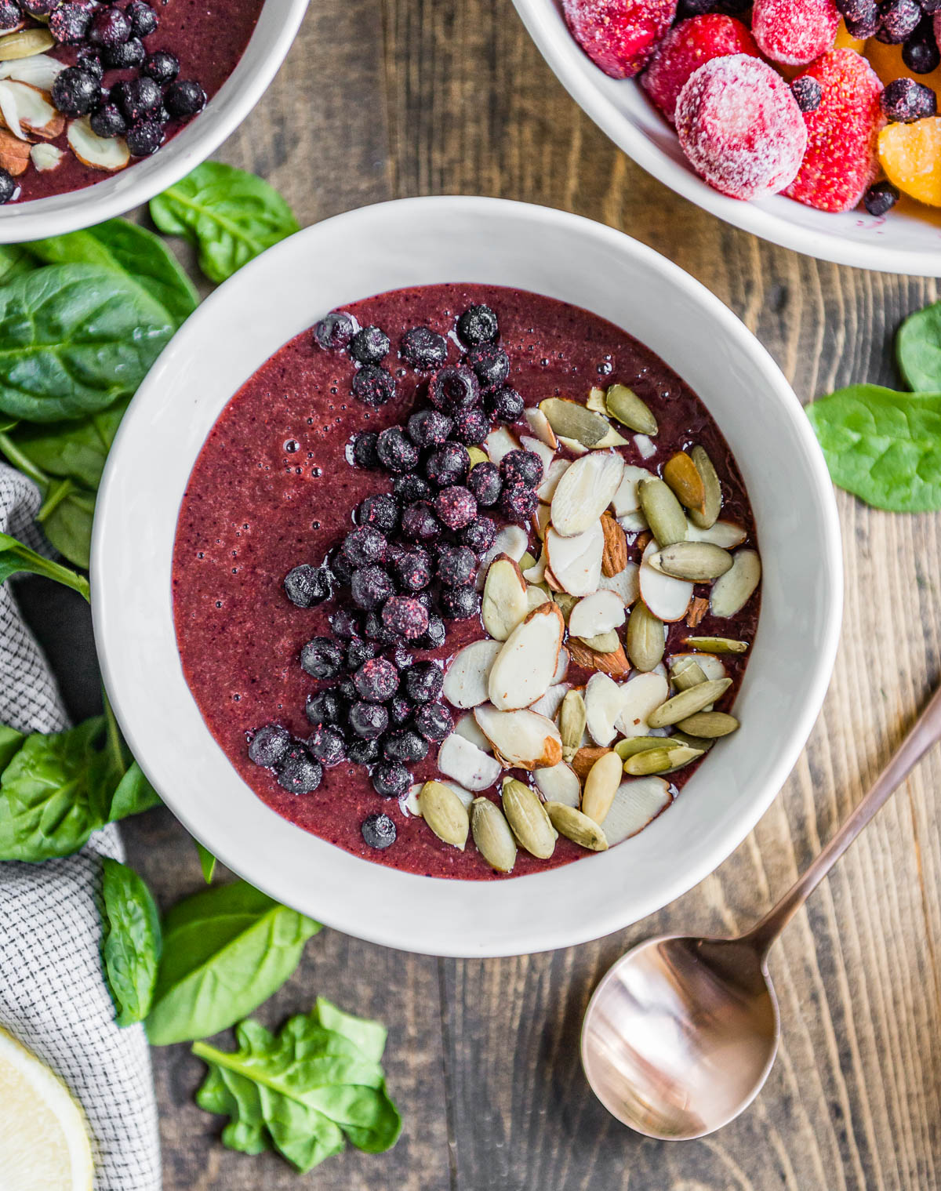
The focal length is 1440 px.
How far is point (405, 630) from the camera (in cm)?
29.5
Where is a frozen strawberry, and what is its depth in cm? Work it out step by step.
Location: (840, 133)
Endpoints: (828, 210), (851, 50)
Size in the image = √((851 − 828)² + (210 − 50)²) = 162 px
True size ≈ 3.3 cm
Depth = focal length × true size ÷ size in the image = 1440 × 3.3 ÷ 162 = 29.3 cm
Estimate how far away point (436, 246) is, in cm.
29.4
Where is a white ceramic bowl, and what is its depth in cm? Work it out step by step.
Location: (557, 275)
Endpoints: (264, 257), (676, 895)
Size in the image = √((676 − 264)² + (895 − 257)²) = 759 px
True size ≈ 15.6 cm
Depth = focal length × true size ÷ size in the image = 1440 × 15.6 ÷ 759 = 29.6 cm
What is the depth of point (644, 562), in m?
0.31
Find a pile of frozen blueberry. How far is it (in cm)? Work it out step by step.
Location: (401, 559)
Endpoints: (364, 835), (473, 306)
Size in the image = √((473 − 364)² + (835 − 306)²) = 540 px
True size ≈ 11.3 cm
Depth = focal length × true size ÷ size in the image = 1440 × 11.3 ÷ 540 = 30.1 cm
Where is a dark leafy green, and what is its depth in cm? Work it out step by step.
Location: (303, 1087)
Endpoints: (202, 1085), (386, 1092)
Size in the image = √((386 − 202)² + (1092 − 1085)²) = 184 px
True size ≈ 4.4 cm
Depth = focal length × true size ÷ size in the image = 1440 × 4.4 ÷ 184 = 34.4 cm
